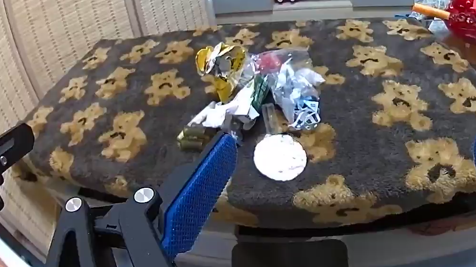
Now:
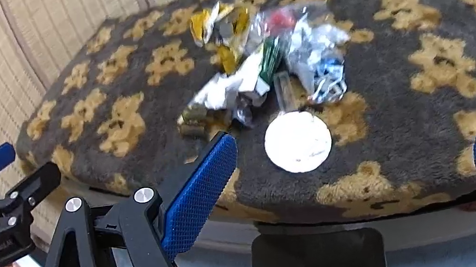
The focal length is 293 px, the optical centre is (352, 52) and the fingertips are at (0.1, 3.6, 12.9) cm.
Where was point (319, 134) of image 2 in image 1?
[296, 153]
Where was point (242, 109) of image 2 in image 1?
[234, 130]
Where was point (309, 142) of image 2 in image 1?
[288, 159]
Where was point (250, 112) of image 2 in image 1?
[240, 134]
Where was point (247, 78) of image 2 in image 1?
[241, 105]
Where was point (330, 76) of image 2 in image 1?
[308, 109]
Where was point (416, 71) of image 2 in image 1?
[377, 110]
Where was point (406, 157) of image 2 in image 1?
[365, 173]
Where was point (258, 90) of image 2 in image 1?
[250, 115]
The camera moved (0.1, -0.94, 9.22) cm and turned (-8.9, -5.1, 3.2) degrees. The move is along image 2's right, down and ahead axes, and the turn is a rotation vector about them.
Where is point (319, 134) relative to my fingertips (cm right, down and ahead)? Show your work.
Same point in image 1: (296, 153)
Lens distortion: too large to triangulate
Depth by eye: about 30.7 cm
Right of the camera: about -3.6 cm
Down from the camera: about 8.9 cm
Offset = (right, down, depth) - fingertips = (-3.6, 8.9, 30.7) - (0.1, 3.6, 12.9) = (-3.7, 5.3, 17.8) cm
Would closing now pinch that exact spot? no
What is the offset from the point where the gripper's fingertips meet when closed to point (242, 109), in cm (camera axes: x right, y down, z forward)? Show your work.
Same point in image 1: (234, 130)
Lens distortion: too large to triangulate
Depth by eye: about 33.0 cm
Right of the camera: about -13.3 cm
Down from the camera: about 6.8 cm
Offset = (right, down, depth) - fingertips = (-13.3, 6.8, 33.0) - (0.1, 3.6, 12.9) = (-13.4, 3.2, 20.1) cm
Would closing now pinch that exact spot? no
